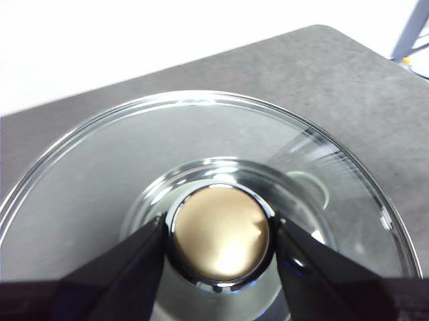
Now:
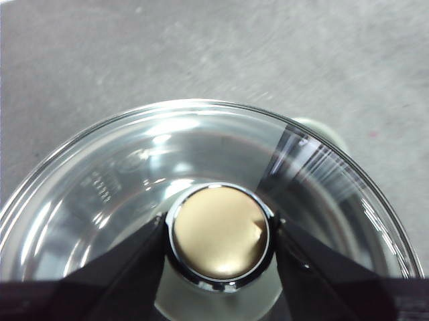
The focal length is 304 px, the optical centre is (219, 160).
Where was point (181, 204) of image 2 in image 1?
moved
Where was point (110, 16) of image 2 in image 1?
hidden
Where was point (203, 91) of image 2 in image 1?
[240, 151]
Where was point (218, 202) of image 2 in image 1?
moved
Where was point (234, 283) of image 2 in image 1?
moved
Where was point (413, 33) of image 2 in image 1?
[409, 120]
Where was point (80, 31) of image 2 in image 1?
hidden
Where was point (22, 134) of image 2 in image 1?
[119, 170]
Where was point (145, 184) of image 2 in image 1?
hidden
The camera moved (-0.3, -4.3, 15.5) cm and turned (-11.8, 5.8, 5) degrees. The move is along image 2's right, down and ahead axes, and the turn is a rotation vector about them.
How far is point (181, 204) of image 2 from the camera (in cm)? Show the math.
In image 1: it moved, so can't triangulate
Depth ≈ 11.9 cm
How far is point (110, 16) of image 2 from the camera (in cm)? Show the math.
In image 1: hidden, so can't triangulate
Depth ≈ 46.6 cm
